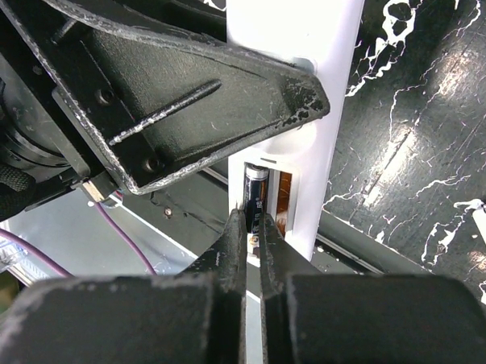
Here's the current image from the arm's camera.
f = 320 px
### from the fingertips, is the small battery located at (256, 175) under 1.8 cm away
no

